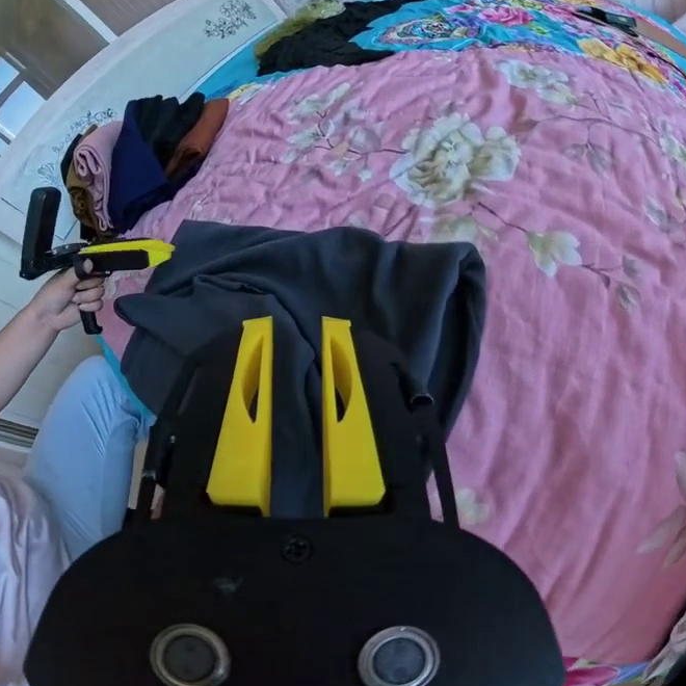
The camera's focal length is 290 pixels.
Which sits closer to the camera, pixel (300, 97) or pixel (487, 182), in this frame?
That would be pixel (487, 182).
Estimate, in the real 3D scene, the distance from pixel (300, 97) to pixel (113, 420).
Around 71.7 cm.
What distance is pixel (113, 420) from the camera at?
The depth is 39.5 cm.
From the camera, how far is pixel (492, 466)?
It's roughly 18.0 cm from the lens.
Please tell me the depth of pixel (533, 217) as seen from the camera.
It's about 22.2 cm away.
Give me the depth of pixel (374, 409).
Close to 8.2 cm.
